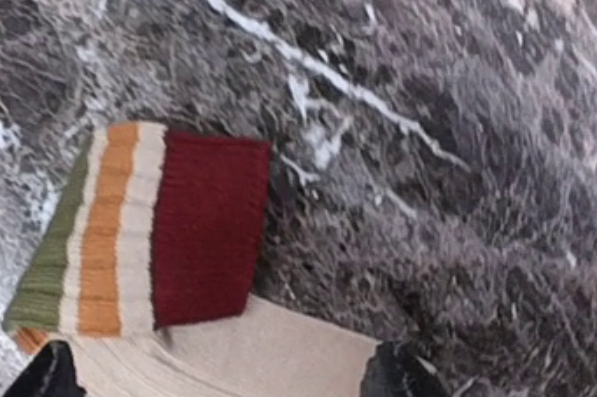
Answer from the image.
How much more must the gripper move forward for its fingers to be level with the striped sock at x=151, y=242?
about 10.8 centimetres
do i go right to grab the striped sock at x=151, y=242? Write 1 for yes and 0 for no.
0
